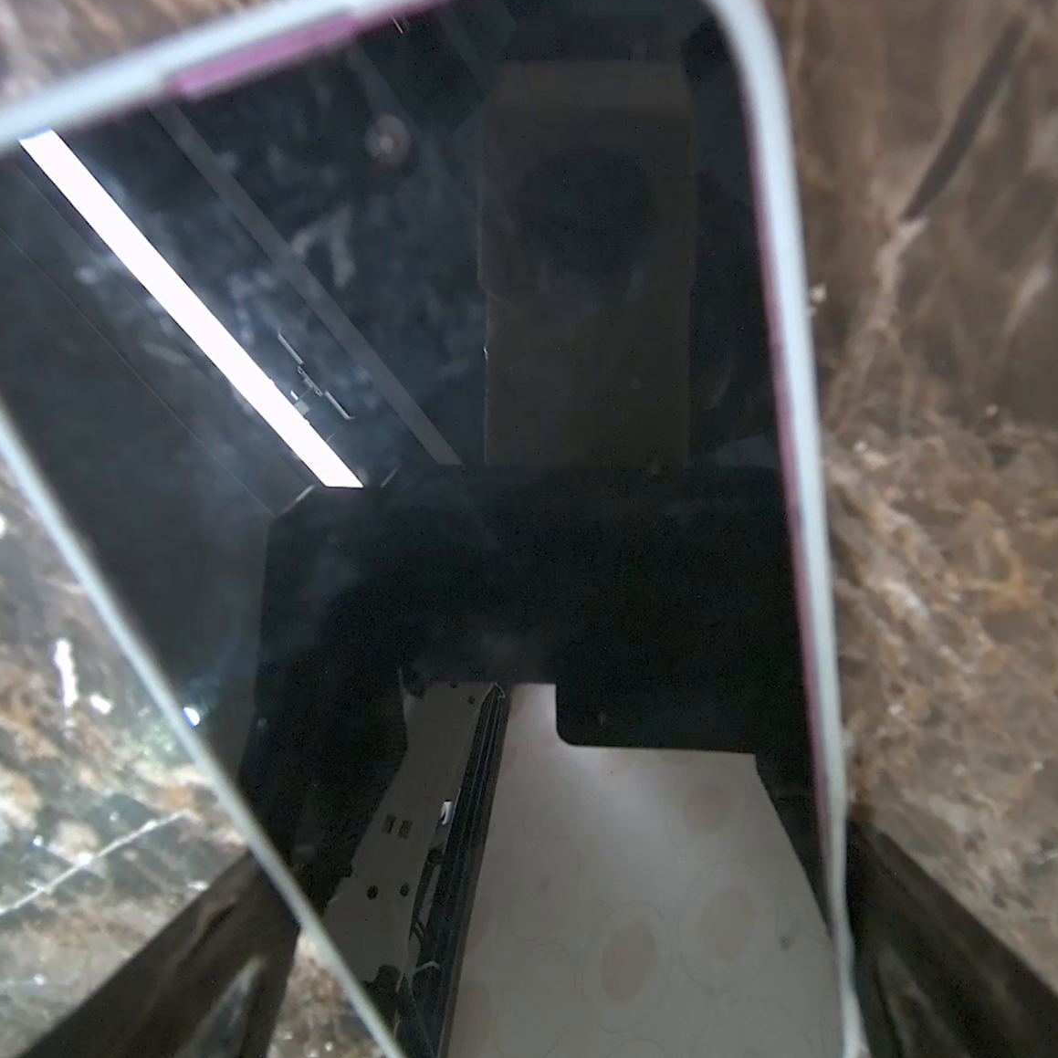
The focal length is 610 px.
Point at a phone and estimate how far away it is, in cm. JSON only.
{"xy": [360, 286], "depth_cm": 6.1}
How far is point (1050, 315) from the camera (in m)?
0.064
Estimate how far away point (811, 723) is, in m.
0.082
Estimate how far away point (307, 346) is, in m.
0.063
